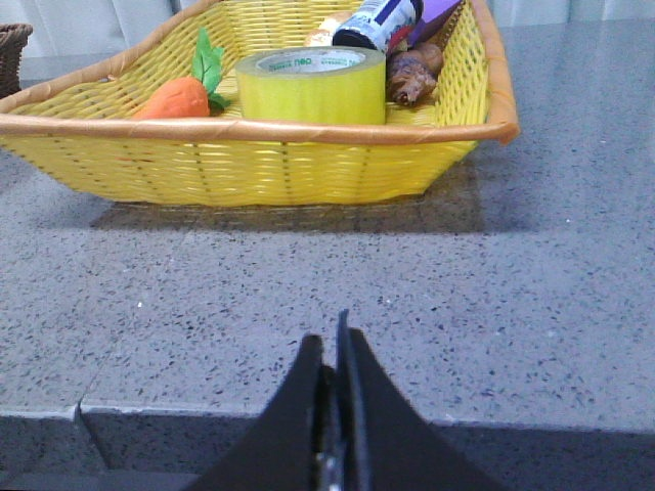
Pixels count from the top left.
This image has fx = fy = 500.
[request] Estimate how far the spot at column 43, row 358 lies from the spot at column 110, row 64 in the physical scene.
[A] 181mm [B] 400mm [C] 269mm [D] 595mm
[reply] [C]
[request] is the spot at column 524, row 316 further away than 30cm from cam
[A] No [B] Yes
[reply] [A]
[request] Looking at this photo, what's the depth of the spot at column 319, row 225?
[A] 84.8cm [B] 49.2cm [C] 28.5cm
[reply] [C]
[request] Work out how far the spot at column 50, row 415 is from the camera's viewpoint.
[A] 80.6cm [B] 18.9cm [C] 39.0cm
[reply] [B]
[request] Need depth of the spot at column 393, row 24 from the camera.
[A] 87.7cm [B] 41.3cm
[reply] [B]
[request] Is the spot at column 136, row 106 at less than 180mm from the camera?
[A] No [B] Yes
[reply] [A]
